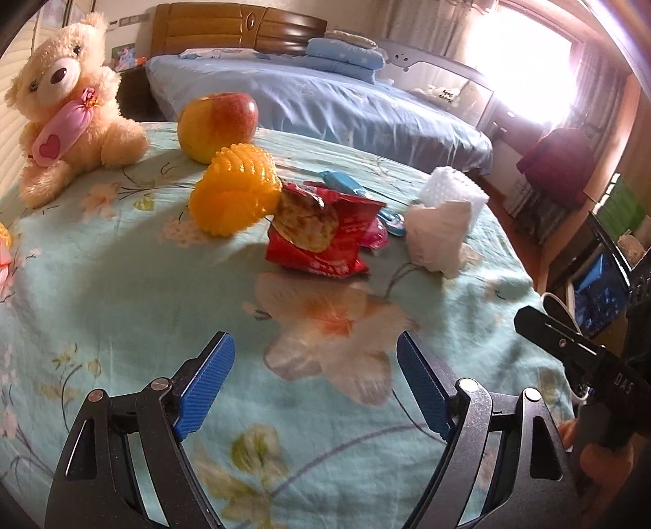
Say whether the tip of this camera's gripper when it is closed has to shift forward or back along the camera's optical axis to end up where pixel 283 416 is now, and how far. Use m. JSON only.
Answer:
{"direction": "back", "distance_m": 0.018}

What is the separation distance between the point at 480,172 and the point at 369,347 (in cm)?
175.1

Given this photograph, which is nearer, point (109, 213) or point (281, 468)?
point (281, 468)

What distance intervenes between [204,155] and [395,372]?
0.261 meters

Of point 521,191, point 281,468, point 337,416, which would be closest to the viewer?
point 281,468

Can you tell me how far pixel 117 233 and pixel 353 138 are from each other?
476mm

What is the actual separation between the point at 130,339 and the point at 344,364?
0.127 meters

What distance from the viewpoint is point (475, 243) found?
266mm

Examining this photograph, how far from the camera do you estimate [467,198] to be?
0.240 m

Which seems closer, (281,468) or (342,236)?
(281,468)

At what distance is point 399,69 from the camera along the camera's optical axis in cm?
157.5

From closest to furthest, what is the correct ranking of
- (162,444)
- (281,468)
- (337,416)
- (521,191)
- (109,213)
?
(162,444), (281,468), (337,416), (109,213), (521,191)

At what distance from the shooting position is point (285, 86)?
39.2cm

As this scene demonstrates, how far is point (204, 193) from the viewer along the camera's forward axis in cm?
15.1

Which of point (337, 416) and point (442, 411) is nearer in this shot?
point (442, 411)

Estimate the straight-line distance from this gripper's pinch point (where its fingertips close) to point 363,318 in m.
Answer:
0.045

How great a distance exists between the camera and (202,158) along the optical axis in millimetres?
232

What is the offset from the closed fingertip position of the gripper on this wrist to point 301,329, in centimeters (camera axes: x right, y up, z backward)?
(-0.7, -0.2, -1.8)

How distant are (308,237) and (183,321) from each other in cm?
9.4

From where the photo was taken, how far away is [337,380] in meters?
0.131

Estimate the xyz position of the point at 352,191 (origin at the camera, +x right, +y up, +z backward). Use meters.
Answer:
(0.038, 0.074, -0.235)

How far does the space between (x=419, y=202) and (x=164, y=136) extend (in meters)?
0.359

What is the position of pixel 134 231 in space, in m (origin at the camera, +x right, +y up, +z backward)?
(-0.144, 0.029, -0.164)

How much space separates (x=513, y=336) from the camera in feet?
0.575

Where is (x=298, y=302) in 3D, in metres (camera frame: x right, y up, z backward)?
(-0.010, -0.022, -0.160)

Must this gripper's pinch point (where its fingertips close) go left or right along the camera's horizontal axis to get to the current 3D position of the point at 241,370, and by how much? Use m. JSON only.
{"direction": "left", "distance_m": 0.038}

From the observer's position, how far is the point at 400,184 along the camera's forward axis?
0.310 meters
